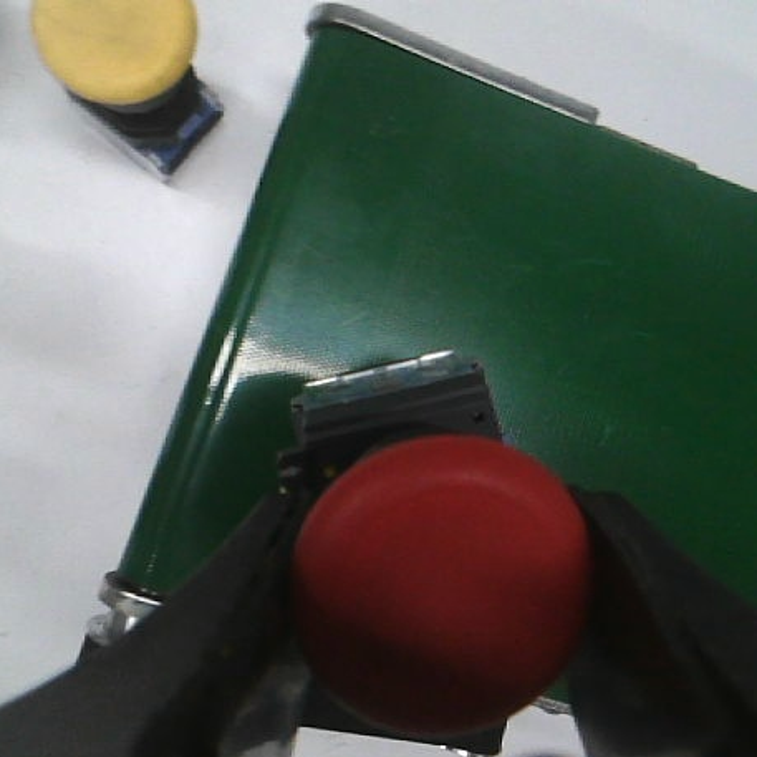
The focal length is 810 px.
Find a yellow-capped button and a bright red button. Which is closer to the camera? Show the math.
Yellow-capped button: at (121, 53), depth ≈ 19.5 cm
Bright red button: at (441, 567), depth ≈ 10.0 cm
Depths: 10.0 < 19.5
Answer: bright red button
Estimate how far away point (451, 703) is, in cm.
10.0
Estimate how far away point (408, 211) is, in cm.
21.0
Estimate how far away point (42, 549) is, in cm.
25.3
